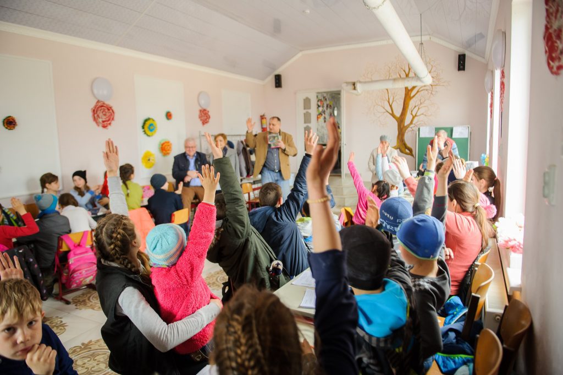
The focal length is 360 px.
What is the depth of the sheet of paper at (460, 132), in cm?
764.5
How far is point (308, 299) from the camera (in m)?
1.797
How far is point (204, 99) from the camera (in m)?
7.445
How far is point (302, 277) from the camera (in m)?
2.039
